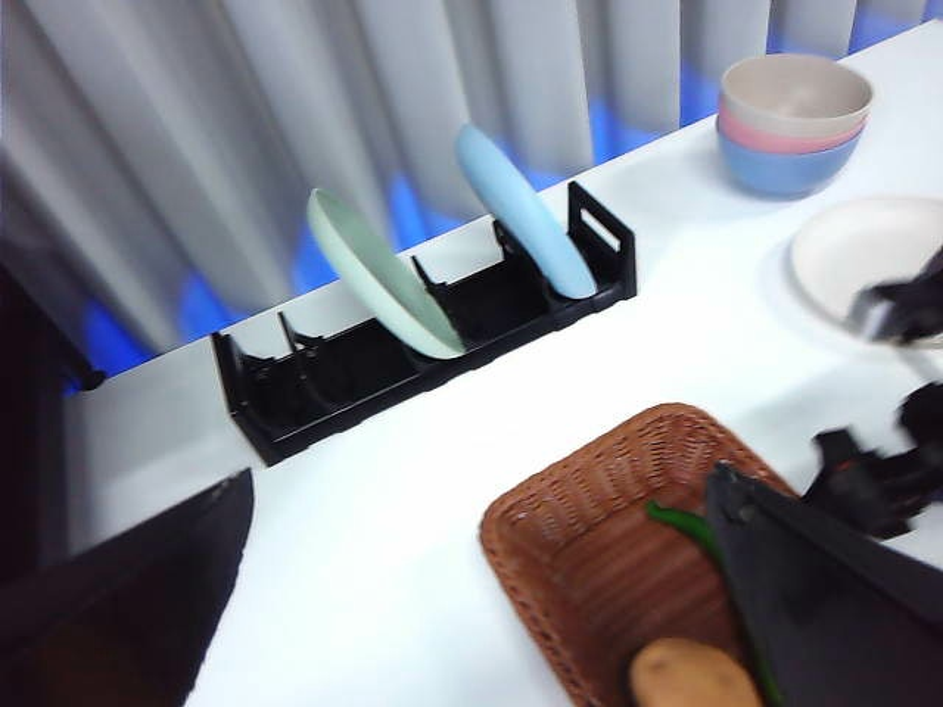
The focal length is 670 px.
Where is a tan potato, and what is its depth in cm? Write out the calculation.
Location: (675, 670)
Edges: (629, 672), (746, 672)
Size in the image = 746 − 629 = 117 px
True size ≈ 6.6 cm
Distance from the camera = focal length × true size / size in the image = 670 × 6.6 / 117 = 37.8 cm
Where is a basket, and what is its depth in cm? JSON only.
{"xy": [600, 581], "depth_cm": 49.7}
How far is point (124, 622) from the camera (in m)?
0.090
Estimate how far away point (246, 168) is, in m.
0.699
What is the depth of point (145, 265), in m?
0.716
